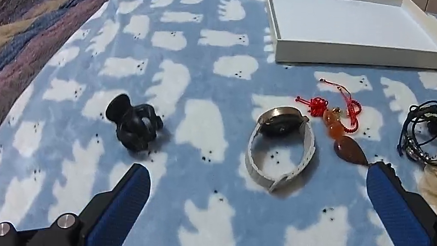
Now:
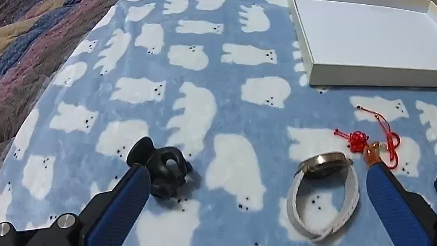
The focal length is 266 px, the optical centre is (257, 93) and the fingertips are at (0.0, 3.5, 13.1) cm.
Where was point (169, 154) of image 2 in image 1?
[144, 111]
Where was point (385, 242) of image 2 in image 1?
[345, 196]
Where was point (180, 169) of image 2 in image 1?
[152, 123]
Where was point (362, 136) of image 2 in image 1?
[322, 101]
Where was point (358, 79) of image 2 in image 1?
[323, 56]
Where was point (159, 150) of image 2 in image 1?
[135, 107]
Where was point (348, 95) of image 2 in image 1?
[312, 71]
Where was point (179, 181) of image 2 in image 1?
[151, 134]
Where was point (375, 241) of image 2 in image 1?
[333, 194]
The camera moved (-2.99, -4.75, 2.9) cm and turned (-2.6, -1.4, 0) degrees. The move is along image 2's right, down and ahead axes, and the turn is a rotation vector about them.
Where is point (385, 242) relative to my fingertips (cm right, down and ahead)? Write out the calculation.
In image 1: (345, 196)
Lens distortion: too large to triangulate
Depth ≈ 18.6 cm
Right of the camera ≈ 11.3 cm
Down from the camera ≈ 13.0 cm
From the fingertips = (right, down, depth) - fingertips = (11.3, 13.0, 18.6) - (0.0, 3.5, 13.1) = (11.3, 9.5, 5.5) cm
Would closing now pinch that exact spot? no
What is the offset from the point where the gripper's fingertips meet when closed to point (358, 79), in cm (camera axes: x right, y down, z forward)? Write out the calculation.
In image 1: (323, 56)
Lens distortion: small
Without the rotation = (323, 56) rotated by (2.6, 1.4, 0) degrees = (330, 43)
Shift in y = 43 - 79 = -36 px
Pixels from centre = 43 - 93 = -50 px
Depth = (focal length * move down - pixels from centre * move ahead) / shift = (266 * (-4.75) - (-50) * 2.9) / (-36) = (-1263.5 - (-145)) / (-36) = -1118.5 / (-36) = 31.1 cm
Right of the camera ≈ 12.5 cm
Down from the camera ≈ -1.8 cm
From the fingertips = (right, down, depth) - fingertips = (12.5, -1.8, 31.1) - (0.0, 3.5, 13.1) = (12.5, -5.3, 18.0) cm
Would closing now pinch that exact spot? no
